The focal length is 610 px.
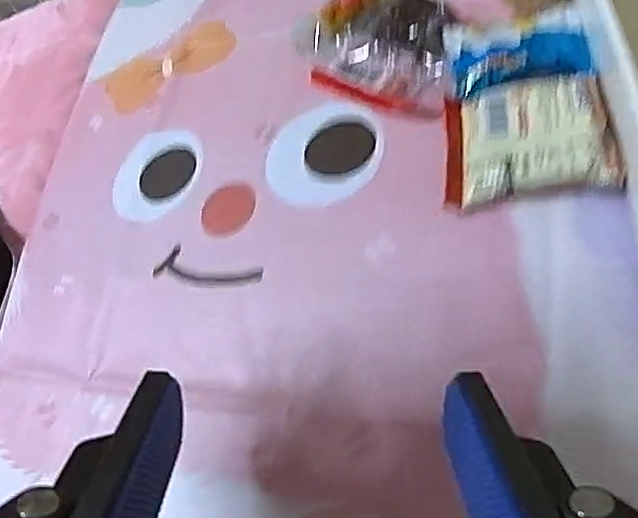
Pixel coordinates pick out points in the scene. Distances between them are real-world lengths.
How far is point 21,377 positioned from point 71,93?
1.455 feet

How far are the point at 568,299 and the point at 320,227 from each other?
12.9 centimetres

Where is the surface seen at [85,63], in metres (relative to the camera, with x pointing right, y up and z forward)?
(-0.291, 0.241, 0.687)

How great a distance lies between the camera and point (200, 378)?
0.974 feet

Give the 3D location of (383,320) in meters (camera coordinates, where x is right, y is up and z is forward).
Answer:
(0.030, -0.028, 0.276)

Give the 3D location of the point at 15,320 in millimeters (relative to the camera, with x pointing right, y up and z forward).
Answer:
(-201, -43, 365)

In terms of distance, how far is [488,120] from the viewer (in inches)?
11.27

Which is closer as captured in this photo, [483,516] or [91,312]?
[483,516]

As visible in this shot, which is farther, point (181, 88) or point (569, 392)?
point (181, 88)

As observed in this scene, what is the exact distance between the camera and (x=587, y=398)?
0.745 feet

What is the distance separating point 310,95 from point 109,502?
306 millimetres

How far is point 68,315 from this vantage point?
0.35 metres

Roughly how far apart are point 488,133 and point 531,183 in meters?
0.04

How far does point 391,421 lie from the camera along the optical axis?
25.4cm

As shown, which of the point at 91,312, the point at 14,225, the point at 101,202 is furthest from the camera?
the point at 14,225

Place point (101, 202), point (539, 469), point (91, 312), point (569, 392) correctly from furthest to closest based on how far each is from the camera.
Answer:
point (101, 202) > point (91, 312) > point (569, 392) > point (539, 469)

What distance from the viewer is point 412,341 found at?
0.27 meters

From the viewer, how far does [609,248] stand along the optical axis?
24.9 centimetres

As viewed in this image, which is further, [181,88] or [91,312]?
[181,88]

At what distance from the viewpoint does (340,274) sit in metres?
0.29

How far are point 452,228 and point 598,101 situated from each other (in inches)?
3.78

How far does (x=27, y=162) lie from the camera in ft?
2.14

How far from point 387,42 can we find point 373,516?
0.844 feet
